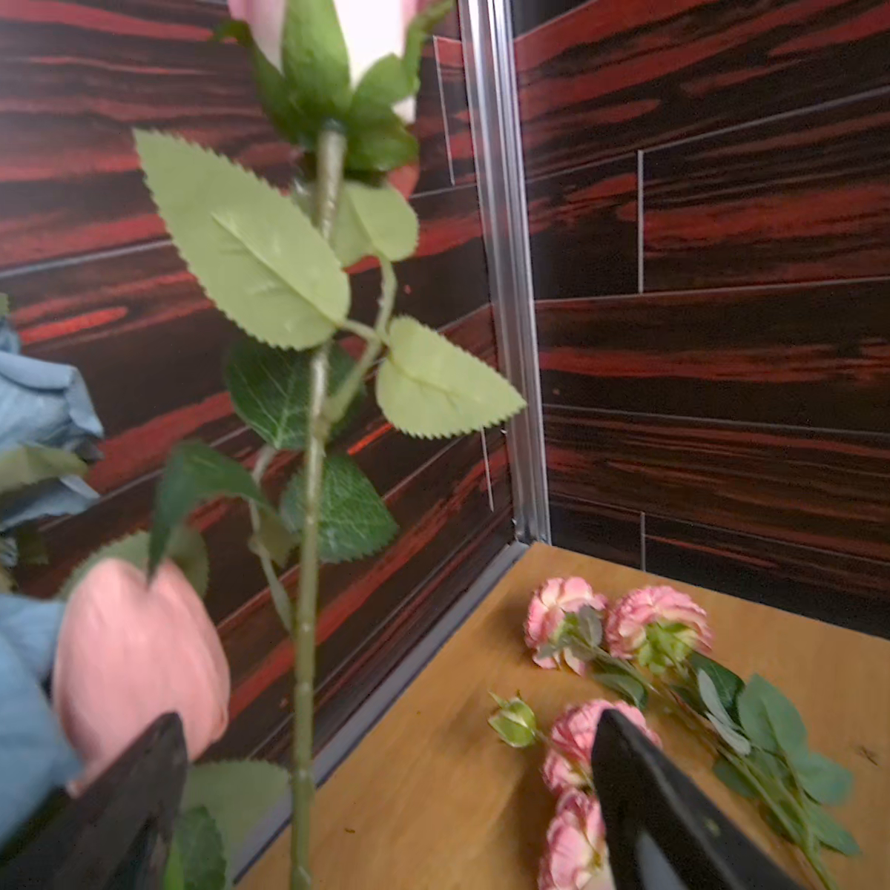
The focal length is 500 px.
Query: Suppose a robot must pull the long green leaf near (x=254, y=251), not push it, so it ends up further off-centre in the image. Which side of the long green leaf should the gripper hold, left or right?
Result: left
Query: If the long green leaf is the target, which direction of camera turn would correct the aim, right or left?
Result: left
